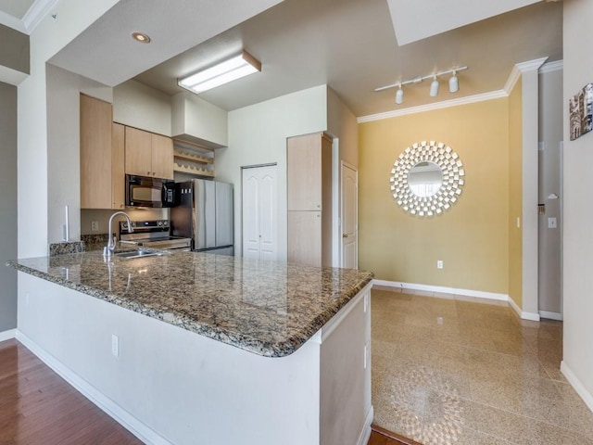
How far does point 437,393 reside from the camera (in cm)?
183

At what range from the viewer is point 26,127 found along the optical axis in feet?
8.50

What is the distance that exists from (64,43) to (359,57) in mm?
2613

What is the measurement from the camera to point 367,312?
154 cm

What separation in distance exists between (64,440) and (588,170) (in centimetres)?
350

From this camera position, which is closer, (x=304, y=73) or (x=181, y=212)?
(x=304, y=73)

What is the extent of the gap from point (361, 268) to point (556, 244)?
2.61m

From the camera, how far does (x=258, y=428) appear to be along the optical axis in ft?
3.34

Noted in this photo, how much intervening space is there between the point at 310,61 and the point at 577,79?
2.22 m

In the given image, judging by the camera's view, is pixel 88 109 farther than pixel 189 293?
Yes

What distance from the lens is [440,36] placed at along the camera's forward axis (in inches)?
99.0

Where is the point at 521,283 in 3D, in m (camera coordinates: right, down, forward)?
(2.64, 0.71, 3.13)

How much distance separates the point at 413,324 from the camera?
9.80 feet

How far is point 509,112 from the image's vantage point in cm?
366

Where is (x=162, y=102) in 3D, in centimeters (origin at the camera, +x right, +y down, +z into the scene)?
(-184, -165, 366)

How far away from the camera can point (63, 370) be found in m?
2.01

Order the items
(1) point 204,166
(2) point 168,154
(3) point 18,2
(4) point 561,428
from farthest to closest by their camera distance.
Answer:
(1) point 204,166 → (2) point 168,154 → (3) point 18,2 → (4) point 561,428

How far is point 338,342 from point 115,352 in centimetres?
134

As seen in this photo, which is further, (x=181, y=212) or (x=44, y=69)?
(x=181, y=212)

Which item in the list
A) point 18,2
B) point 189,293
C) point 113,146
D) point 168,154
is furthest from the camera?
point 168,154

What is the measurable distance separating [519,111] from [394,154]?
1627 mm

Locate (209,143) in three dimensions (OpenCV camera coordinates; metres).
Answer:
(-1.34, -1.23, 4.13)

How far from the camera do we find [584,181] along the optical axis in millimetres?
1735
